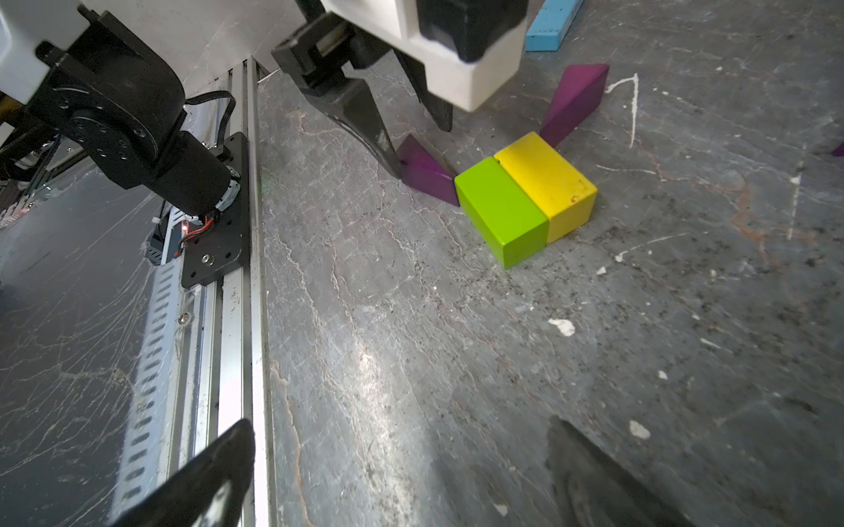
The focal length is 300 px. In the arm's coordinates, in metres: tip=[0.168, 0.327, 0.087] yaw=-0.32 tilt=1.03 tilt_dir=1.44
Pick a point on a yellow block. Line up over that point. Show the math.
Yellow block: pixel (546, 176)
Going straight down, the gripper lands at: (451, 441)
Offset right in the picture ~ 0.071 m
Offset up in the picture ~ 0.126 m
Picture right, in the arm's axes = (cos(yaw), sin(yaw)) = (cos(-0.32), sin(-0.32)) = (0.949, -0.315)
Picture up, in the arm's axes = (-sin(yaw), cos(yaw)) = (0.315, 0.949)
Move = offset right * picture right + offset up * picture up = 0.071 * (0.949, -0.315) + 0.126 * (0.315, 0.949) = (0.107, 0.097) m
New position = tip + move = (0.168, 0.327) + (0.107, 0.097) = (0.275, 0.424) m
Length of the move = sqrt(0.107**2 + 0.097**2) = 0.144 m
Lined up to begin with (within 0.02 m)? 0.144 >= 0.02, so no
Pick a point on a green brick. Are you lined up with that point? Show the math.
Green brick: pixel (511, 224)
Going straight down, the gripper lands at: (451, 441)
Offset right in the picture ~ 0.047 m
Offset up in the picture ~ 0.100 m
Picture right, in the arm's axes = (cos(yaw), sin(yaw)) = (cos(-0.32), sin(-0.32)) = (0.949, -0.315)
Picture up, in the arm's axes = (-sin(yaw), cos(yaw)) = (0.315, 0.949)
Move = offset right * picture right + offset up * picture up = 0.047 * (0.949, -0.315) + 0.100 * (0.315, 0.949) = (0.076, 0.080) m
New position = tip + move = (0.168, 0.327) + (0.076, 0.080) = (0.244, 0.407) m
Length of the move = sqrt(0.076**2 + 0.080**2) = 0.110 m
Lined up (within 0.02 m)? 0.110 >= 0.02, so no
